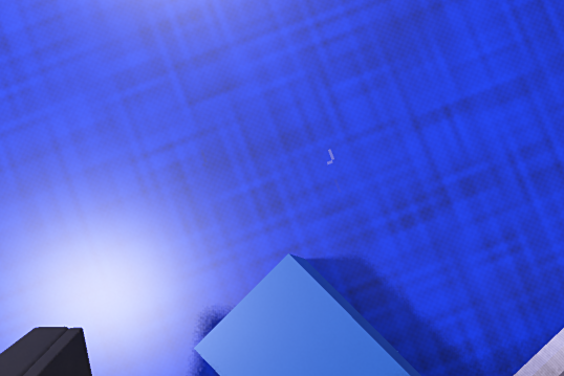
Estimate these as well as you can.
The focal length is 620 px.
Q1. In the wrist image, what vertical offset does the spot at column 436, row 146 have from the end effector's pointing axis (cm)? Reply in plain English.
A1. Approximately 3 cm up.

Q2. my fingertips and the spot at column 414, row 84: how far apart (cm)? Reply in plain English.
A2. Looks like 7 cm.

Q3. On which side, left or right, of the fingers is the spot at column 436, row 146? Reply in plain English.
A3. Confirmed: right.

